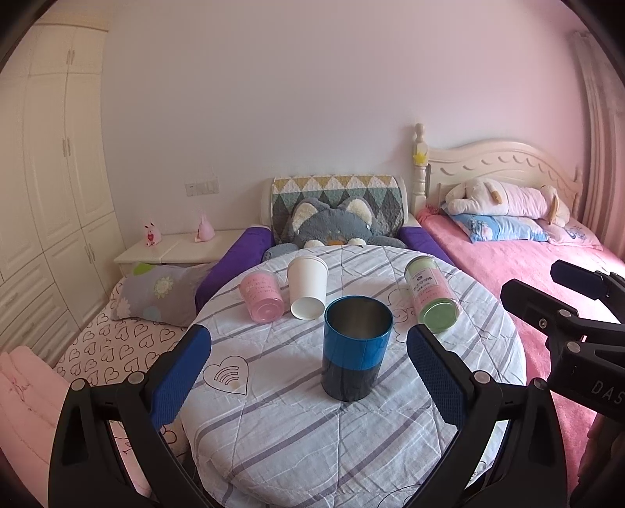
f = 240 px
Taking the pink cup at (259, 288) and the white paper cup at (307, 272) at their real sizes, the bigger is the white paper cup.
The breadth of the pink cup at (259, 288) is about 6 cm.
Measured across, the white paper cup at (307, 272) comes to 6 cm.
